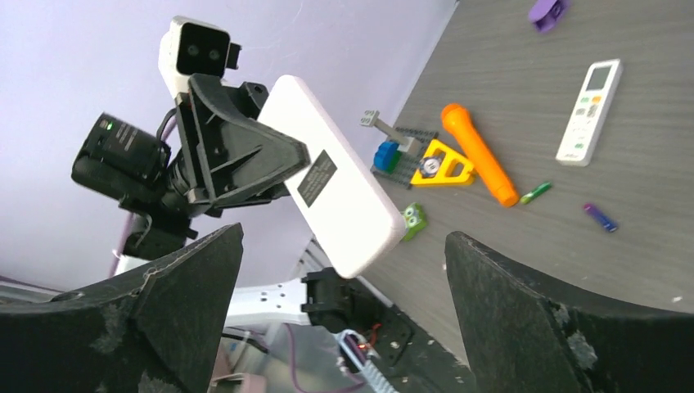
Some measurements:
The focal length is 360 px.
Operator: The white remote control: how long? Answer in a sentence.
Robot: The real-world length of the white remote control comes to approximately 15.3 cm.
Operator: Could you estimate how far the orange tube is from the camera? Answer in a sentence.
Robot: The orange tube appears at a camera distance of 61.0 cm.
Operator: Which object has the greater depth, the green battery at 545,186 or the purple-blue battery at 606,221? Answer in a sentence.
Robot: Of the green battery at 545,186 and the purple-blue battery at 606,221, the more remote from the camera is the green battery.
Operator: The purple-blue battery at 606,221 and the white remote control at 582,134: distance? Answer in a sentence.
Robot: The distance of the purple-blue battery at 606,221 from the white remote control at 582,134 is about 12.0 cm.
